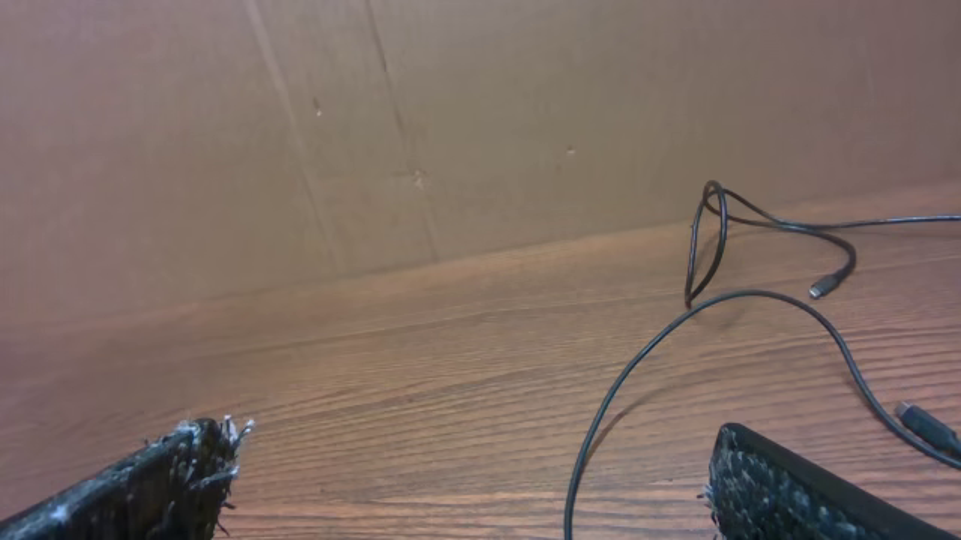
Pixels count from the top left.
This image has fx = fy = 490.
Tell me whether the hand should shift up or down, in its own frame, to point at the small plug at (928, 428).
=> down
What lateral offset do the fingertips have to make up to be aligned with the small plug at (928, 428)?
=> 9.8 inches to the right
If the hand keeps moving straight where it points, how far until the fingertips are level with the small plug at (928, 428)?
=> 5.4 inches
